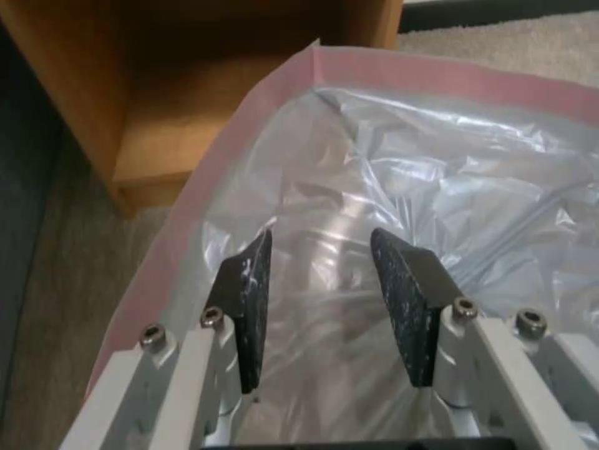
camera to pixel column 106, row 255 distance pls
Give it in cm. 46 centimeters
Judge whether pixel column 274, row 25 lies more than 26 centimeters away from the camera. Yes
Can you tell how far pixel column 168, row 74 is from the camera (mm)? 530 millimeters
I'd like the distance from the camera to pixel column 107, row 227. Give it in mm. 478 millimeters
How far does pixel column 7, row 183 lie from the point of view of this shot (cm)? 41 centimeters
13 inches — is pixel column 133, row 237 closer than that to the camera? No
